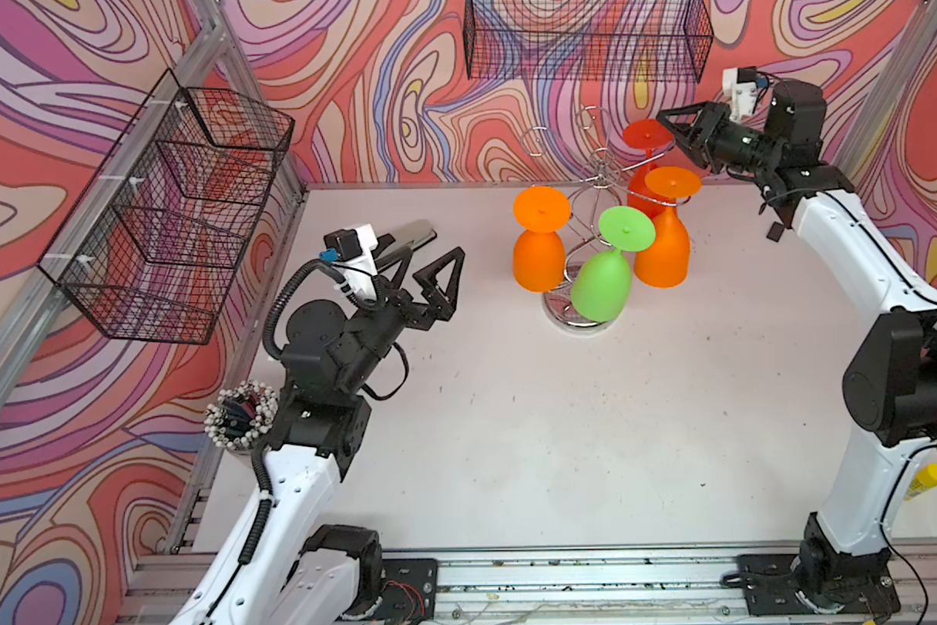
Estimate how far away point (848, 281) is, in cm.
58.9
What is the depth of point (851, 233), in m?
0.60
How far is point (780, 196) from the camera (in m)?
0.68
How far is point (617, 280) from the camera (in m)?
0.78
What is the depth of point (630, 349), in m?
1.00
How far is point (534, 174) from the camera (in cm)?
127.0
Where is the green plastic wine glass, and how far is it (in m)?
(599, 292), 0.794 m
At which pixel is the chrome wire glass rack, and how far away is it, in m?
(585, 135), 1.199 m
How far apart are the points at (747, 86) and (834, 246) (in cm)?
29.4
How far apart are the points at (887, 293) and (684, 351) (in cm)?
48.2
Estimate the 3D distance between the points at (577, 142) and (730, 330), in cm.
49.5
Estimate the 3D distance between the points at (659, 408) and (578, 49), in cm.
65.1
